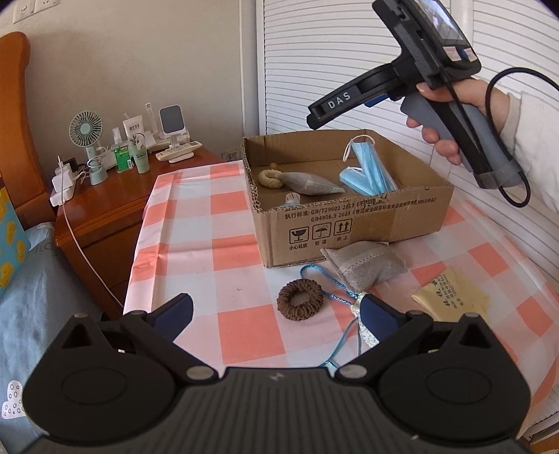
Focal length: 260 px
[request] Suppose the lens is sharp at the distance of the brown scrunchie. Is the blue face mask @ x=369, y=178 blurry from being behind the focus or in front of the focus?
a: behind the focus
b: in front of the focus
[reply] a
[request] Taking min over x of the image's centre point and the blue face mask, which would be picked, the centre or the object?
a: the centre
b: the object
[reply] a
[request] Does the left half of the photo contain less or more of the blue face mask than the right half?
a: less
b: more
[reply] a
